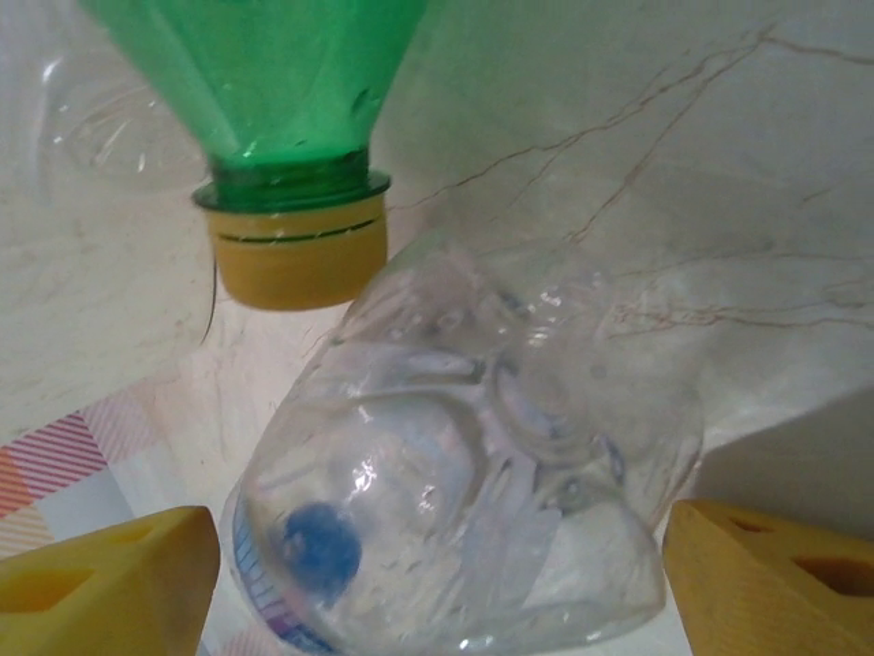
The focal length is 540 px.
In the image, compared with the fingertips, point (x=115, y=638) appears lower.
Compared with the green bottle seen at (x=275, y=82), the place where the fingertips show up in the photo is lower.
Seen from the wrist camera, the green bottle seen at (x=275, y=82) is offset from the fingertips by 2 centimeters to the left.
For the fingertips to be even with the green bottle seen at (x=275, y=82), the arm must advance 1 centimeter.
